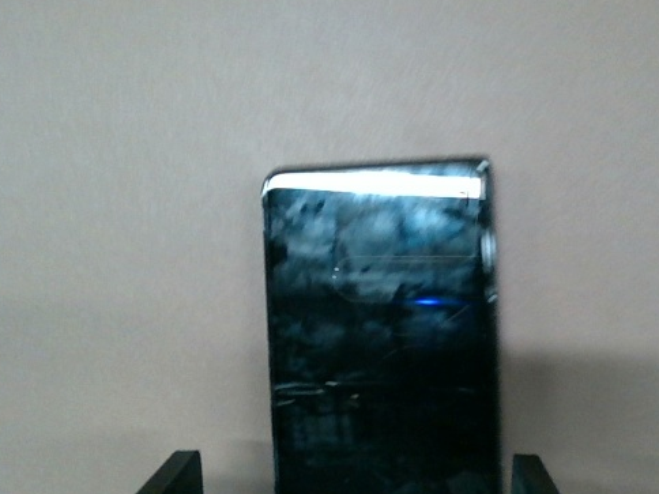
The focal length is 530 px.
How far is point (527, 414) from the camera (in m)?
0.169
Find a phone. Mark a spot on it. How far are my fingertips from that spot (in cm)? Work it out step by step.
Where the fingertips would meet: pixel (362, 467), depth ≈ 16.4 cm
Phone: pixel (383, 249), depth ≈ 16.4 cm
Forward = object depth - fingertip depth = 16.4 - 16.4 = 0.0 cm
Right of the fingertips ≈ 0.7 cm
Down from the fingertips ≈ -6.8 cm
Total distance = √(forward² + right² + down²) = √(0.0² + 0.7² + (-6.8)²) = 6.8 cm
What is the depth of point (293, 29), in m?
0.173
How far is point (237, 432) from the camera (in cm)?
17.6
